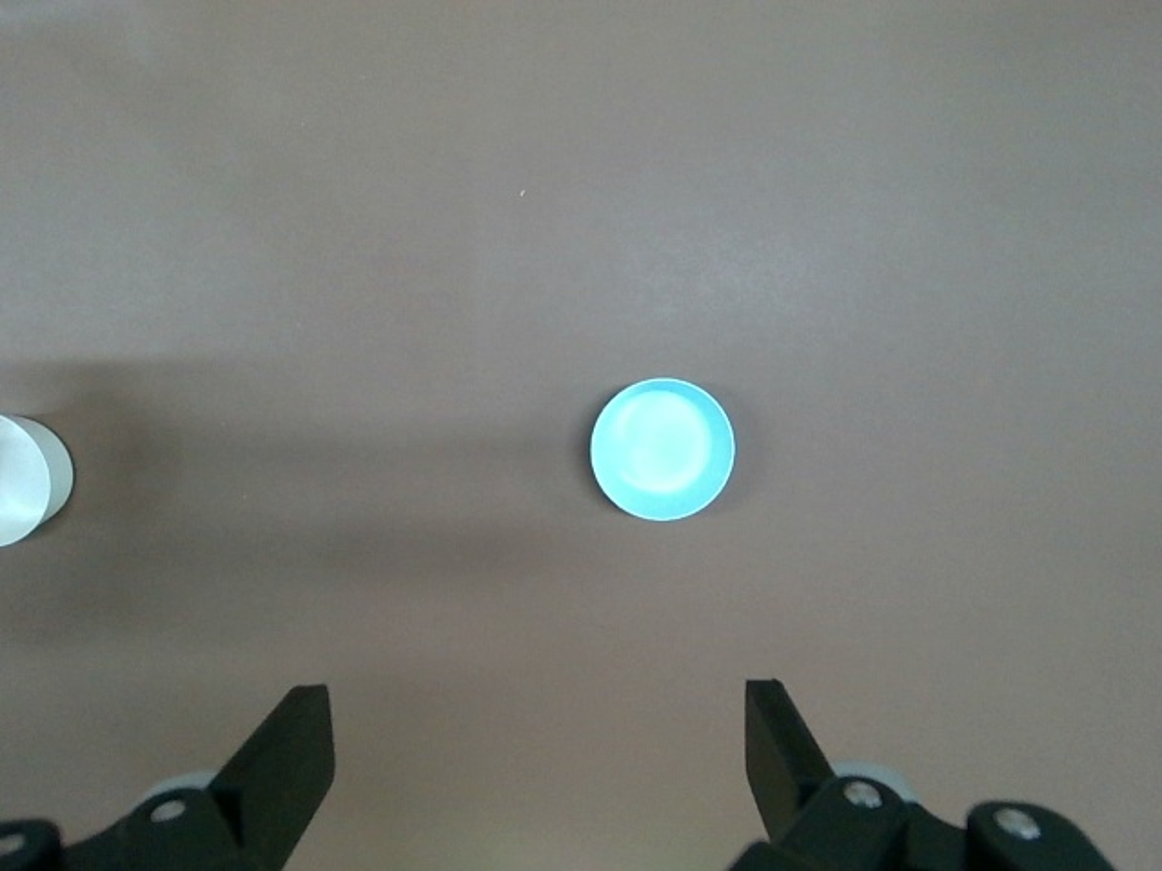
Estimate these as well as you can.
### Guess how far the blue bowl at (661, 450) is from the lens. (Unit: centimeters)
62.2

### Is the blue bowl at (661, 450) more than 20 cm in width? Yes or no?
no

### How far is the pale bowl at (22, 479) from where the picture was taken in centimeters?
59.3

